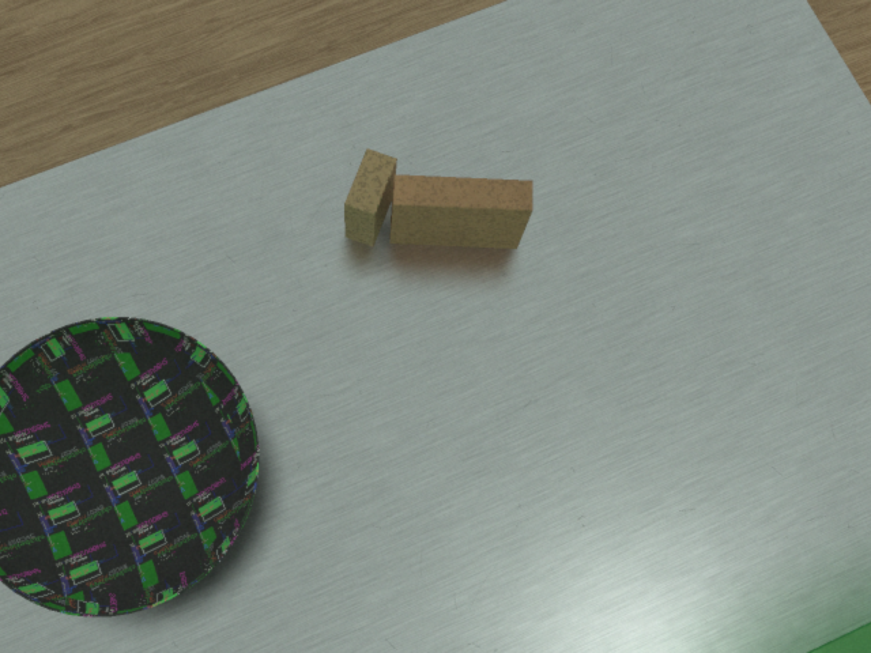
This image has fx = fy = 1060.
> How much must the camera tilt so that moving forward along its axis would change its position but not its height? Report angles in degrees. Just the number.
73
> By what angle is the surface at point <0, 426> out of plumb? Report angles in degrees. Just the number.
37
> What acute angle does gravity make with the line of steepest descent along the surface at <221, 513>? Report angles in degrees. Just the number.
48
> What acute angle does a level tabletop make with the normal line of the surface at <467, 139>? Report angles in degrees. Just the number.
90
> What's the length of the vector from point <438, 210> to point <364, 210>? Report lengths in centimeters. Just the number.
6.3
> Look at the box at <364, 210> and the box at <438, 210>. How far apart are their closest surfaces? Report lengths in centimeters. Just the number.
0.4
